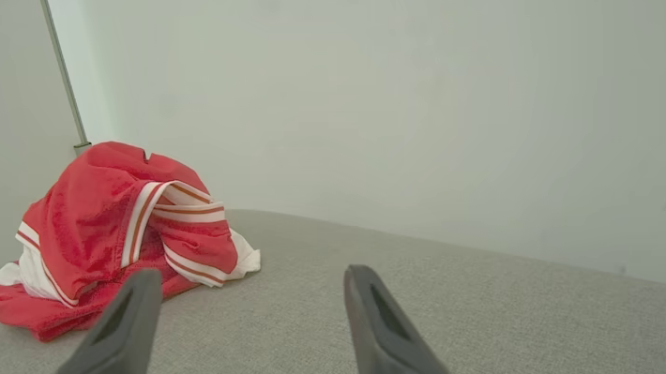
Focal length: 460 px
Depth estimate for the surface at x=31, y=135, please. That's 1.024 m.
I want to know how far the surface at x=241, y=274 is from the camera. It's 0.413 m away.
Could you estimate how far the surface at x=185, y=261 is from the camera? 0.386 m.
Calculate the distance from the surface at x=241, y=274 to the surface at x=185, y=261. Around 0.054 m.
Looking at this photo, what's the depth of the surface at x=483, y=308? Roughly 0.351 m from the viewpoint.
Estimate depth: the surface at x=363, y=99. Somewhere near 0.731 m.
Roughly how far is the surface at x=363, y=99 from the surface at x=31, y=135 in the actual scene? It's about 0.815 m.
